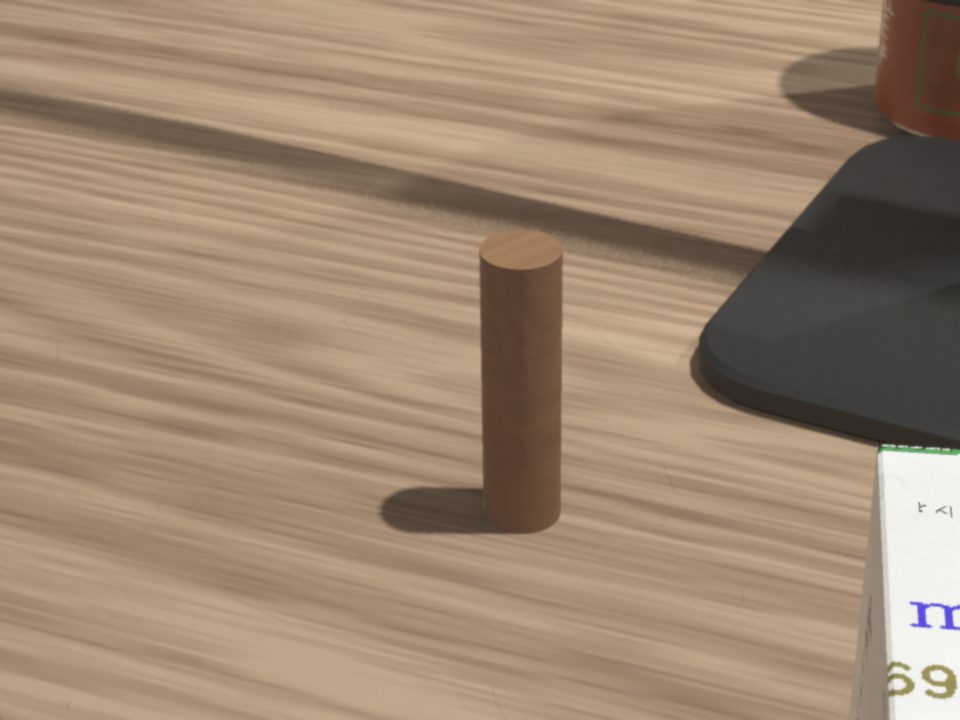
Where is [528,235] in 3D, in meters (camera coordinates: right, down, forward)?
(0.011, -0.029, 0.475)

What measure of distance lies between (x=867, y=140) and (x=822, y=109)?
1.10 inches

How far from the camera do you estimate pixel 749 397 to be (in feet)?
1.778

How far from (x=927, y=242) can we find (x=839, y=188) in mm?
42

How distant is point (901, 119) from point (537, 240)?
0.829 ft

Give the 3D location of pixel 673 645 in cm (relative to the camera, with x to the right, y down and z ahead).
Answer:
(4.4, 6.4, 46.2)

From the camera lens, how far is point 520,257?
1.528 feet

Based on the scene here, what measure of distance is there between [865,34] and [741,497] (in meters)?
0.310

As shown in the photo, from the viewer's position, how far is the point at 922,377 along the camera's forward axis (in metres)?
0.539

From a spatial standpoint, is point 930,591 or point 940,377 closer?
point 930,591

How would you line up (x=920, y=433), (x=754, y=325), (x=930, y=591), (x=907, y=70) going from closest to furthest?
(x=930, y=591) < (x=920, y=433) < (x=754, y=325) < (x=907, y=70)

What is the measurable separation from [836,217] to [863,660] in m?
0.269

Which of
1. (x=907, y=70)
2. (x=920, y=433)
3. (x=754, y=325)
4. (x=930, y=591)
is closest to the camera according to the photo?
(x=930, y=591)

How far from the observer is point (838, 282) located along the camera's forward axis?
1.915 ft

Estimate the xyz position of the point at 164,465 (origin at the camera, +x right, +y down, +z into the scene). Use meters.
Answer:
(-0.081, 0.027, 0.527)

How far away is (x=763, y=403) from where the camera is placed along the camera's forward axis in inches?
21.27

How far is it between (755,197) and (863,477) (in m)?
0.158

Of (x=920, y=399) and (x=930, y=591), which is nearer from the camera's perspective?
(x=930, y=591)

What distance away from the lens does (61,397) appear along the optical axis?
1.822 ft

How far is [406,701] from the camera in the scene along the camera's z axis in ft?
1.465

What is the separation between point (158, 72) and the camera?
74.5 centimetres

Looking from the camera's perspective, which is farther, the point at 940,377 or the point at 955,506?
the point at 940,377

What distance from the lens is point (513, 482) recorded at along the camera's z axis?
0.491 meters
